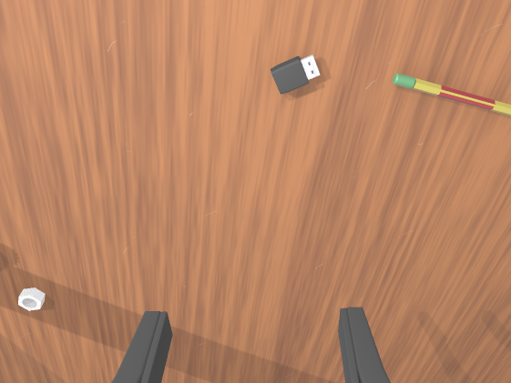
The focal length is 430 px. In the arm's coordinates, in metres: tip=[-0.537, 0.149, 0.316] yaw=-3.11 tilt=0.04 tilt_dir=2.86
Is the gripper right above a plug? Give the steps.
Plug: at (294, 73)
Going straight down, the gripper lands at: (255, 64)
Error right in the picture ≈ 0.026 m
Error up in the picture ≈ -0.003 m
Picture right, in the arm's axes = (cos(yaw), sin(yaw)) = (cos(-3.11), sin(-3.11)) = (-1.000, -0.032)
Picture up, in the arm's axes = (-sin(yaw), cos(yaw)) = (0.032, -1.000)
Move = error right × picture right + error up × picture up = 0.026 × (-1.000, -0.032) + (-0.003) × (0.032, -1.000) = (-0.026, 0.002) m
Goal = tip + move = (-0.537, 0.149) + (-0.026, 0.002) = (-0.563, 0.151) m
Length of the move = √((-0.026)² + 0.002²) = 0.026 m
Lined up (within 0.02 m)? 0.026 ≥ 0.02, so no
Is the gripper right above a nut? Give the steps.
Nut: at (31, 299)
Going straight down, the gripper lands at: (255, 64)
Error right in the picture ≈ -0.219 m
Error up in the picture ≈ -0.206 m
Picture right, in the arm's axes = (cos(yaw), sin(yaw)) = (cos(-3.11), sin(-3.11)) = (-1.000, -0.032)
Picture up, in the arm's axes = (-sin(yaw), cos(yaw)) = (0.032, -1.000)
Move = error right × picture right + error up × picture up = -0.219 × (-1.000, -0.032) + (-0.206) × (0.032, -1.000) = (0.212, 0.213) m
Goal = tip + move = (-0.537, 0.149) + (0.212, 0.213) = (-0.325, 0.362) m
Length of the move = √(0.212² + 0.213²) = 0.301 m
Lined up (within 0.02 m)? 0.301 ≥ 0.02, so no
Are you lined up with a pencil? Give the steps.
Pencil: at (476, 101)
Going straight down, the gripper lands at: (255, 64)
Error right in the picture ≈ 0.158 m
Error up in the picture ≈ -0.027 m
Picture right, in the arm's axes = (cos(yaw), sin(yaw)) = (cos(-3.11), sin(-3.11)) = (-1.000, -0.032)
Picture up, in the arm's axes = (-sin(yaw), cos(yaw)) = (0.032, -1.000)
Move = error right × picture right + error up × picture up = 0.158 × (-1.000, -0.032) + (-0.027) × (0.032, -1.000) = (-0.159, 0.022) m
Goal = tip + move = (-0.537, 0.149) + (-0.159, 0.022) = (-0.696, 0.171) m
Length of the move = √((-0.159)² + 0.022²) = 0.161 m
Lined up (within 0.02 m)? 0.161 ≥ 0.02, so no
